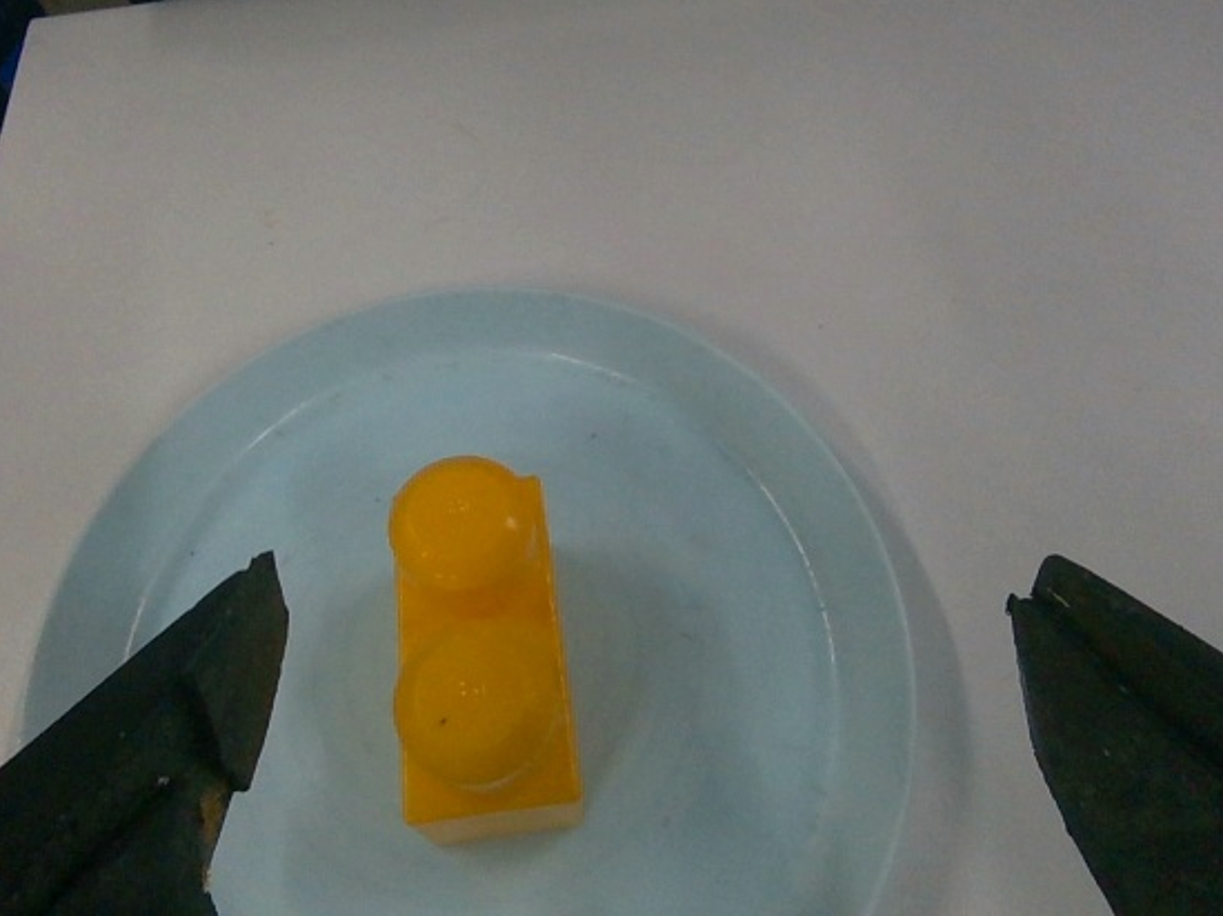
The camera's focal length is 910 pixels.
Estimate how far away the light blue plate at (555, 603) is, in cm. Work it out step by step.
Actual span ≈ 18.3 cm
Edges: (54, 603), (899, 603)
Apparent span = 899 − 54 = 845 px
Distance = focal length × actual span ÷ apparent span = 910 × 18.3 ÷ 845 = 19.7 cm
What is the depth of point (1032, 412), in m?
0.234
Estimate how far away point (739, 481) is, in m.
0.219
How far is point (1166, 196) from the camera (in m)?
0.279
